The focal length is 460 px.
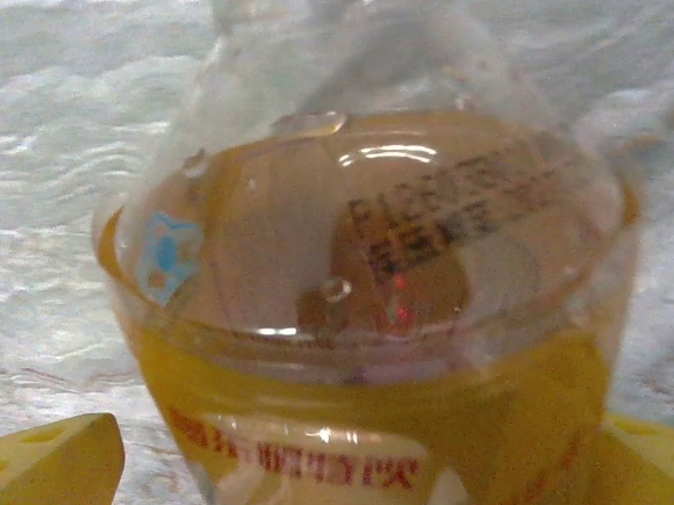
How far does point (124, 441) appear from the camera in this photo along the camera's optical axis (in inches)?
5.62

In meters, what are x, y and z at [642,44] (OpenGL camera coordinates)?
(0.054, 0.037, -0.080)

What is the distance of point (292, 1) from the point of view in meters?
0.07

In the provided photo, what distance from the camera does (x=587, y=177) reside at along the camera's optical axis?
94mm

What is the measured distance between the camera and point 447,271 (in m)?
0.10

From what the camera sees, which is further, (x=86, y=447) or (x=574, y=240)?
(x=574, y=240)

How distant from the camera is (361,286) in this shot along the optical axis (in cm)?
9.8

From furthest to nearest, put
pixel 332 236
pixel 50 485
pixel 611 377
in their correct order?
pixel 611 377 > pixel 332 236 > pixel 50 485

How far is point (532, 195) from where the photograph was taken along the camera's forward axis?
0.315 feet

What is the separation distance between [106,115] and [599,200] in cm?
10.1

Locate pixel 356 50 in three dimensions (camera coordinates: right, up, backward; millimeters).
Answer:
(3, 35, -80)

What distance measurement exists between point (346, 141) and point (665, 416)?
14.3cm

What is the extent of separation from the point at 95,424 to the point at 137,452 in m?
0.07

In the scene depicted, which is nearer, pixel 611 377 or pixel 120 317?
pixel 120 317

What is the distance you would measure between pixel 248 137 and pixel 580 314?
0.09 meters

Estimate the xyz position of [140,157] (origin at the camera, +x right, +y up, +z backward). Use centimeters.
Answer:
(-3.9, 1.9, -9.0)

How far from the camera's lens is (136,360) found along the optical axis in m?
0.12

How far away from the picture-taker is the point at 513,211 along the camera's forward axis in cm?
9.7

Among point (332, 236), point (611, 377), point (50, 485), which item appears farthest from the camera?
point (611, 377)

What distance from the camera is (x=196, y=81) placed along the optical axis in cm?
8.2

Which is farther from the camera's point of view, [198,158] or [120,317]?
[120,317]

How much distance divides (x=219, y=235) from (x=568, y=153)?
7.3 cm
